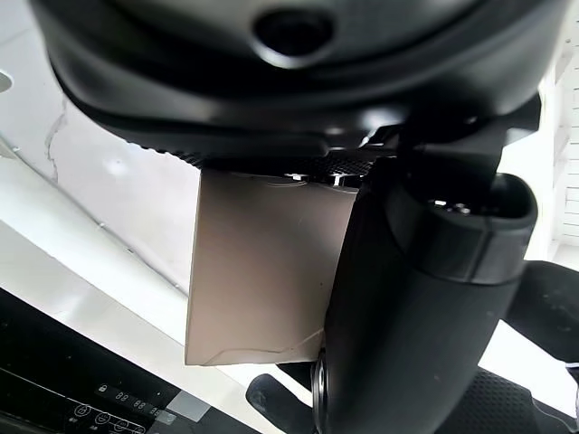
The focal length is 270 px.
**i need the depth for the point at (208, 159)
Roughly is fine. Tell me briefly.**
In this image, the depth of the point at (208, 159) is roughly 8 cm.

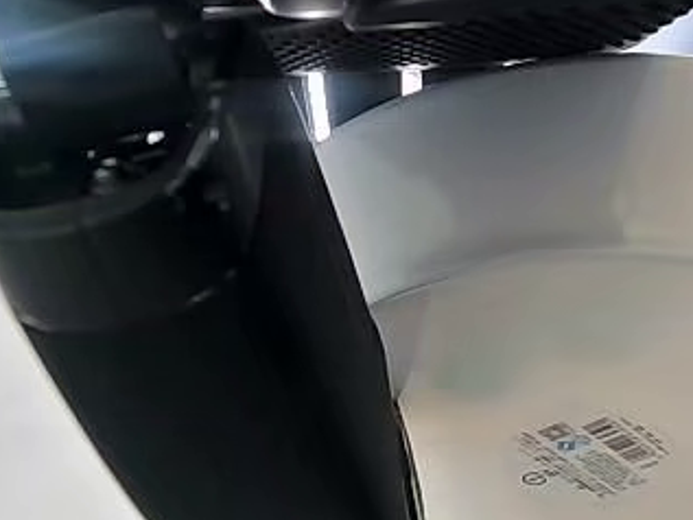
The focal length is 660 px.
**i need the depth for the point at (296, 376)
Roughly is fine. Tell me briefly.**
In this image, the depth of the point at (296, 376) is roughly 7 cm.

